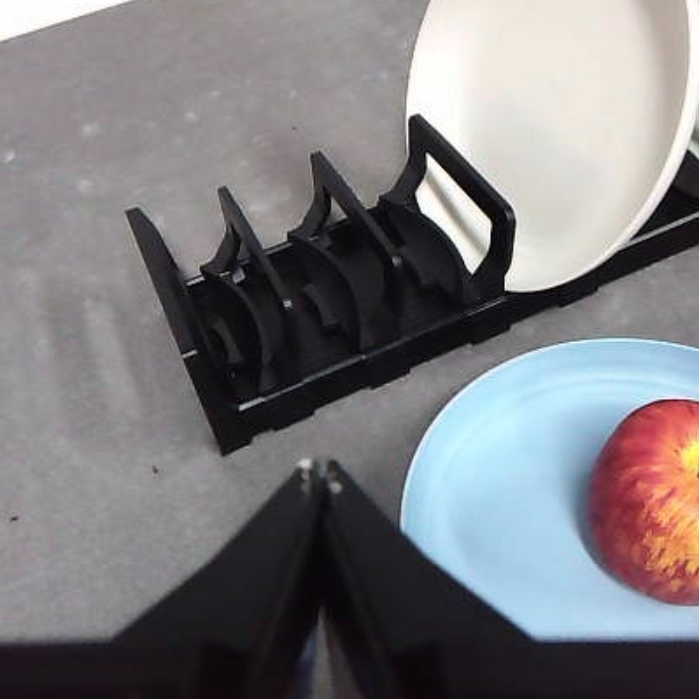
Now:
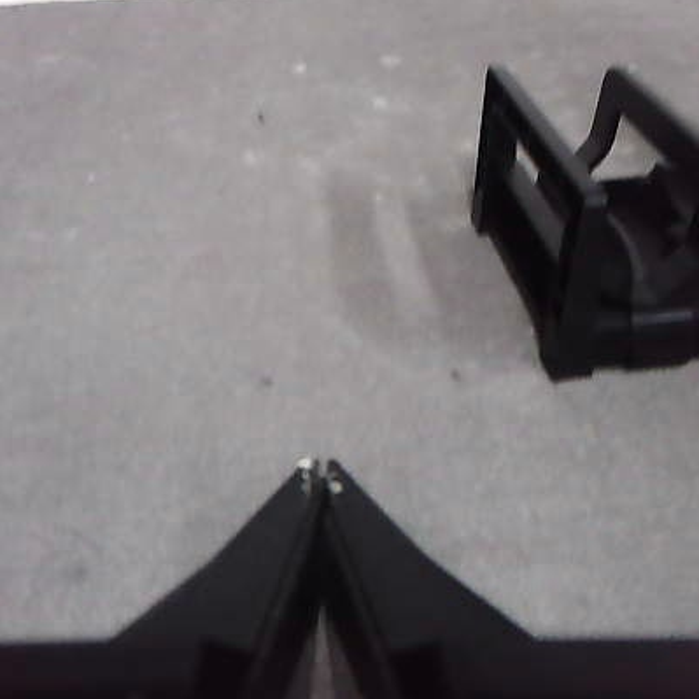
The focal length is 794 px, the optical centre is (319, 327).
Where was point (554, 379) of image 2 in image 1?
[225, 453]
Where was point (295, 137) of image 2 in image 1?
[13, 247]
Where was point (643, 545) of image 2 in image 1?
hidden
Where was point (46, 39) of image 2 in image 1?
out of view
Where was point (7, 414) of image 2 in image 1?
out of view
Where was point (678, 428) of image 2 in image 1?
hidden
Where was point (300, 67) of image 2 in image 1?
[9, 156]
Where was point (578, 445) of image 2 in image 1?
[240, 508]
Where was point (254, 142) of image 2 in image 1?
out of view
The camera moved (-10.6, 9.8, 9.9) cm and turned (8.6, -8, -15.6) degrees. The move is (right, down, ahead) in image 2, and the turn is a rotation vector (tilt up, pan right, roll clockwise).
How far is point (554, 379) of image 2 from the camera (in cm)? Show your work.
Same point in image 1: (225, 453)
Lens distortion: small
Corrected for the turn = (225, 453) rotated by (-8.6, 8, 15.6) degrees = (286, 560)
Disparity in x = 286 - 554 = -268 px
Pixels from centre = 286 - 319 = -33 px
Depth = (focal length × move right - pixels from centre × move ahead) / disparity = (794 × (-10.6) - (-33) × 9.9) / (-268) = (-8416.4 - (-326.7)) / (-268) = -8089.7 / (-268) = 30.2 cm
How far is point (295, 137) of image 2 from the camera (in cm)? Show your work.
Same point in image 1: (13, 247)
Lens distortion: small
Corrected for the turn = (13, 247) rotated by (-8.6, 8, 15.6) degrees = (151, 305)
Disparity in y = 305 - 137 = 168 px
Pixels from centre = 305 - 327 = -22 px
Depth = (focal length × move down - pixels from centre × move ahead) / disparity = (794 × 9.8 - (-22) × 9.9) / 168 = (7781.2 - (-217.8)) / 168 = 7999 / 168 = 47.6 cm
